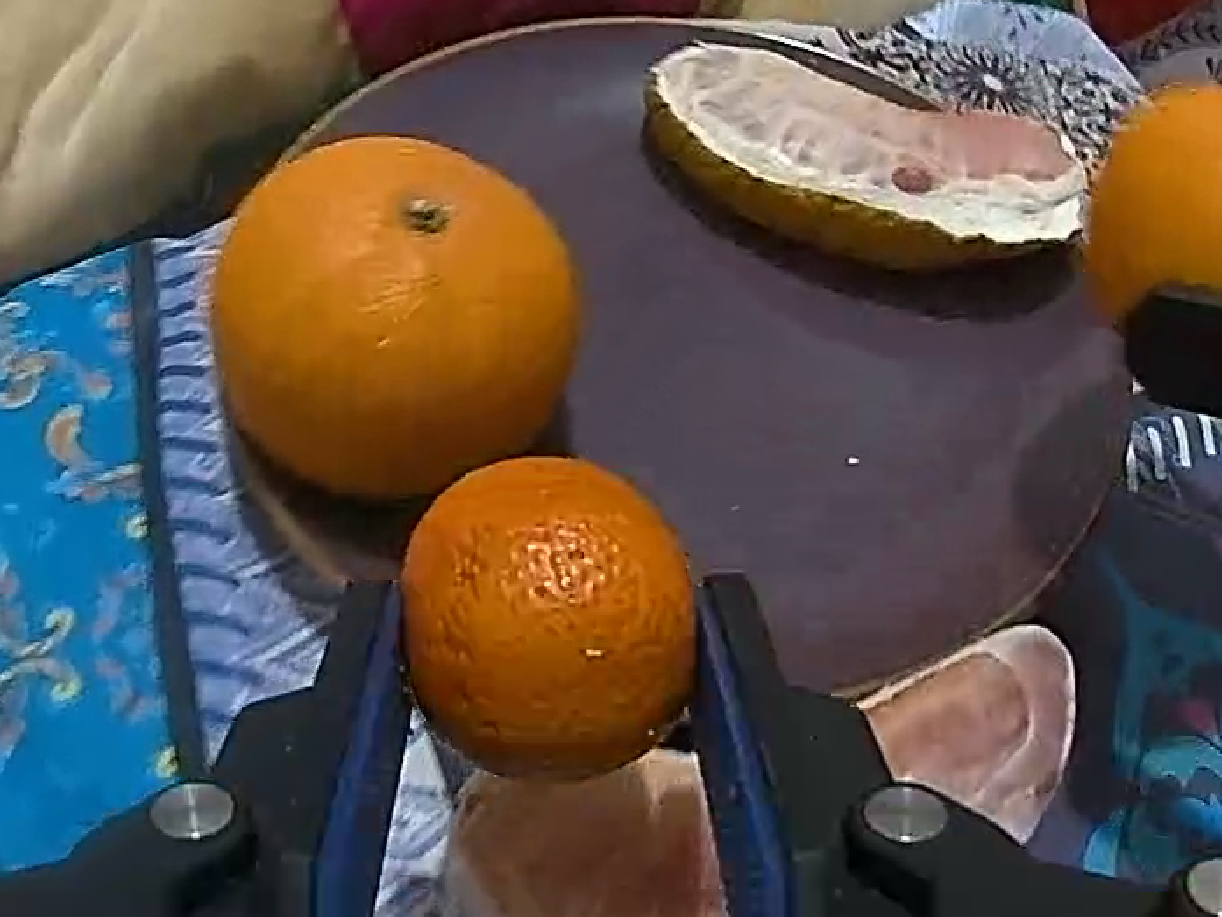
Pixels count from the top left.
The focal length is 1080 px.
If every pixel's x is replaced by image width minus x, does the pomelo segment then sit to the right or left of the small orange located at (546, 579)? left
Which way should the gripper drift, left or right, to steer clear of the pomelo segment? left
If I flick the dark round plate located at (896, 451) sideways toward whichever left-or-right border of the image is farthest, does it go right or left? left
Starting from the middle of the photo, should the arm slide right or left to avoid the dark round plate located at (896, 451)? left
